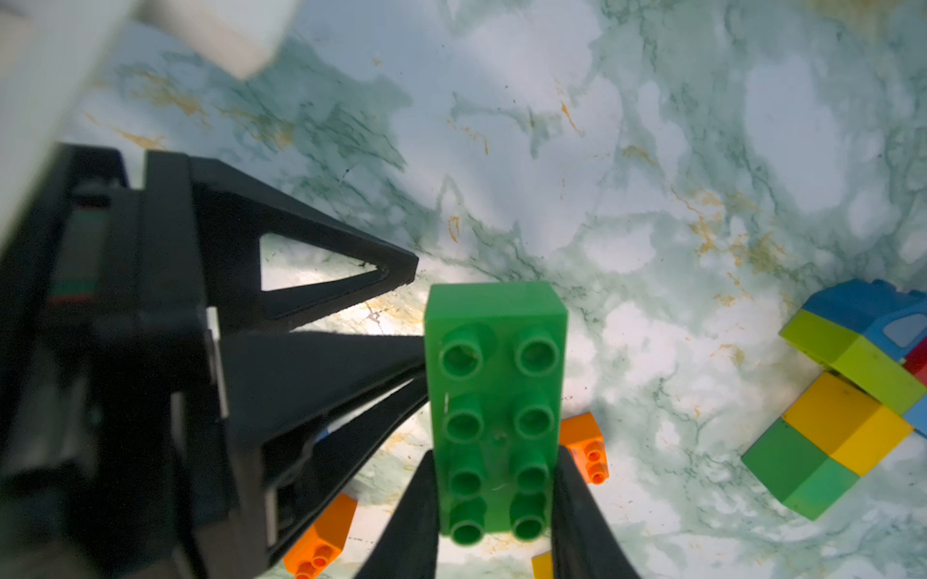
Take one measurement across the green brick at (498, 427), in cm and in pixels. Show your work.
Actual size ≈ 6.4 cm
Endpoints: (494, 283), (501, 532)
Size in the image = sqrt((501 - 494)^2 + (532 - 283)^2) = 249 px
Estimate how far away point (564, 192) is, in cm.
16.0
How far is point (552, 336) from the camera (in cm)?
7.0
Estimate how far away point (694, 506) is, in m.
0.24
